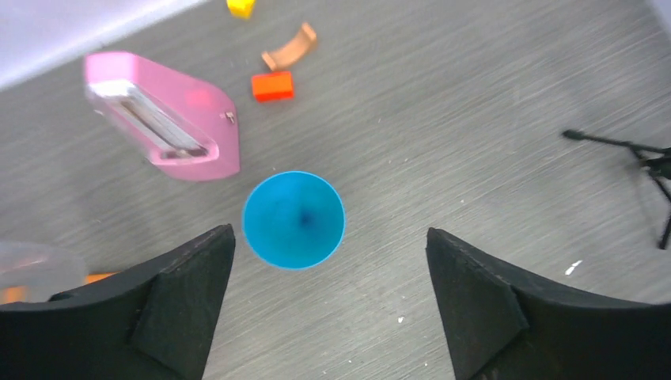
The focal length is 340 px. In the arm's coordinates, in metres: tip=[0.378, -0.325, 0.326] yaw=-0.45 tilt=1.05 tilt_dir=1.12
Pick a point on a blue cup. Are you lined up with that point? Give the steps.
Blue cup: at (294, 209)
Where the gripper would land if it went straight down: (329, 242)
Offset right in the image ≈ -0.038 m
Offset up in the image ≈ 0.036 m
Image right, in the arm's axes = (cos(yaw), sin(yaw)) = (cos(-0.45), sin(-0.45)) = (0.900, -0.435)
Image up, in the arm's axes = (-sin(yaw), cos(yaw)) = (0.435, 0.900)
Move = offset right × image right + offset up × image up = -0.038 × (0.900, -0.435) + 0.036 × (0.435, 0.900) = (-0.019, 0.049) m
Target = tip + move = (0.378, -0.325) + (-0.019, 0.049) = (0.359, -0.276) m
Length of the move = √((-0.019)² + 0.049²) = 0.053 m
Lined up (within 0.02 m)? 0.053 ≥ 0.02, so no
